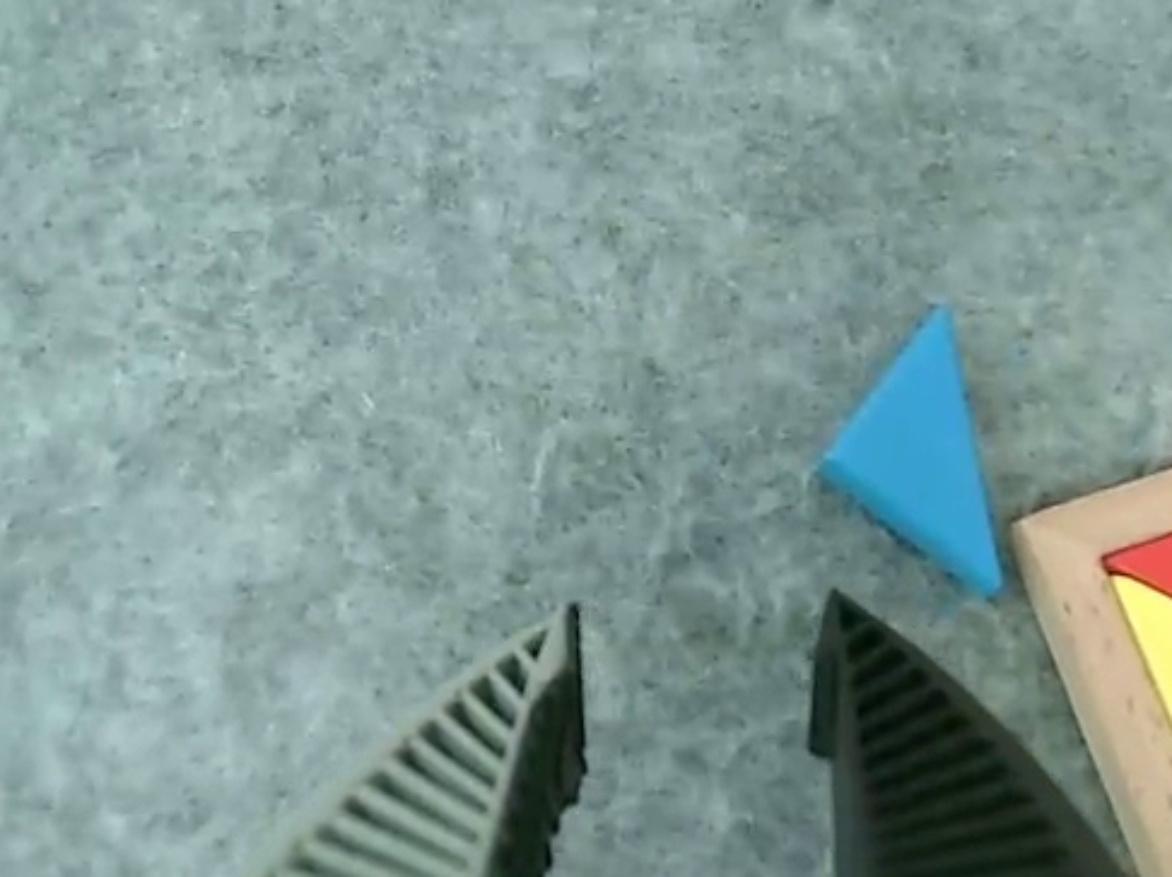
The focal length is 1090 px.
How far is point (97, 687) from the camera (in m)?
0.15
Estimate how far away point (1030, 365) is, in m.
0.18
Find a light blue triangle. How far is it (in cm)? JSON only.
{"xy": [915, 444], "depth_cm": 16.4}
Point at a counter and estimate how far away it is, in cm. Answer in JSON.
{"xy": [293, 266], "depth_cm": 16.9}
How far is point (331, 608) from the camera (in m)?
0.15
